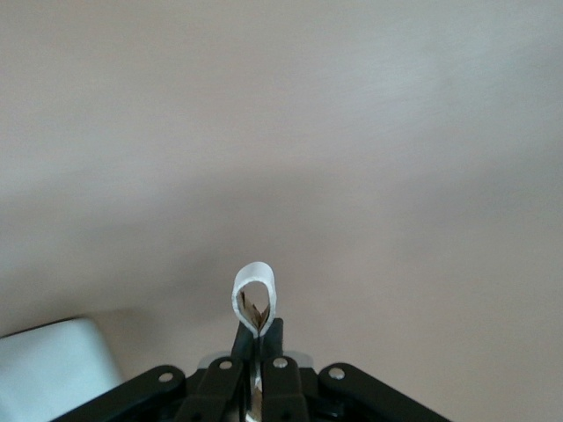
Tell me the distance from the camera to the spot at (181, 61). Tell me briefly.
29.5 centimeters, roughly.

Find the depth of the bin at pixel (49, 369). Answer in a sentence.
It's about 28.5 centimeters away.

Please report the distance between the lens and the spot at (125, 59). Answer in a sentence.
It's 29.8 centimeters away.

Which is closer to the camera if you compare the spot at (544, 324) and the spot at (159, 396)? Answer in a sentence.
It looks like the spot at (159, 396) is nearer.

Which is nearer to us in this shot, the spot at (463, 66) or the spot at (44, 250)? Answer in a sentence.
The closer one is the spot at (463, 66).

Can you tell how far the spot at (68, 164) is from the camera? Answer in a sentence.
I'd estimate 32.1 centimeters.

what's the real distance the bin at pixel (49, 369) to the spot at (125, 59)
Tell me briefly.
27.5 centimeters or so.

